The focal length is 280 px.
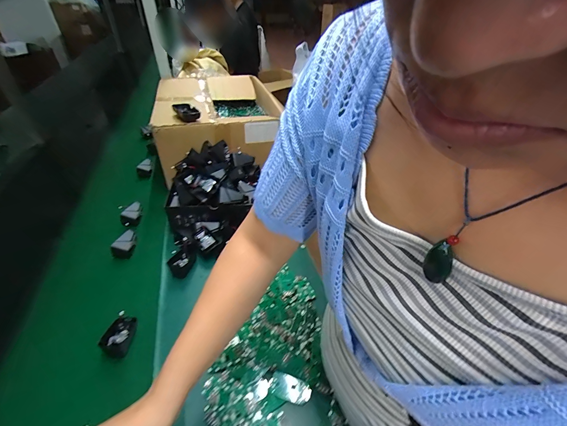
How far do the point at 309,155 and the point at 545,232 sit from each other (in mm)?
167

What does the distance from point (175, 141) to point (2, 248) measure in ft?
4.517

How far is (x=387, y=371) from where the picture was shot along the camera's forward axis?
0.759 ft

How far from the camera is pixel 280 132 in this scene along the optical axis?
0.936ft

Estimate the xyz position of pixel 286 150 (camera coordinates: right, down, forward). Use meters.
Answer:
(0.002, -0.061, 0.276)

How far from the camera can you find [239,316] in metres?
0.335

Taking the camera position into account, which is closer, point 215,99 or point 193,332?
point 193,332

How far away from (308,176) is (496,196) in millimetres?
150

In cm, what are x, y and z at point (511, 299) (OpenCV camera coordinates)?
(11.8, 4.5, 14.7)

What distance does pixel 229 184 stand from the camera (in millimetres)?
730

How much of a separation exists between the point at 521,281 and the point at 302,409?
41.1 centimetres

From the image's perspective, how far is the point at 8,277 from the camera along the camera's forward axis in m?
1.490

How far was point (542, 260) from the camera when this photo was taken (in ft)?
0.432

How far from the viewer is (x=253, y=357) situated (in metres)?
0.481

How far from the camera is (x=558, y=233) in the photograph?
126 millimetres

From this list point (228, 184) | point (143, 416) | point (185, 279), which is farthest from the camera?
point (228, 184)

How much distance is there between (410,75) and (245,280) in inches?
10.44

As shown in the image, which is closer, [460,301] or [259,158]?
[460,301]

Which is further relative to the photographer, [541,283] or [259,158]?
[259,158]

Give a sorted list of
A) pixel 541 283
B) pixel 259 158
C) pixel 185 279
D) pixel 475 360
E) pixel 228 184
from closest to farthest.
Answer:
pixel 541 283 < pixel 475 360 < pixel 185 279 < pixel 228 184 < pixel 259 158

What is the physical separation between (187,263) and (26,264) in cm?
146.1

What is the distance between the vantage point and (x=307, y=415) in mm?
431

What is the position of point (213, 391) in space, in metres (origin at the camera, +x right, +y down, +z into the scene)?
(-0.112, 0.286, 0.448)
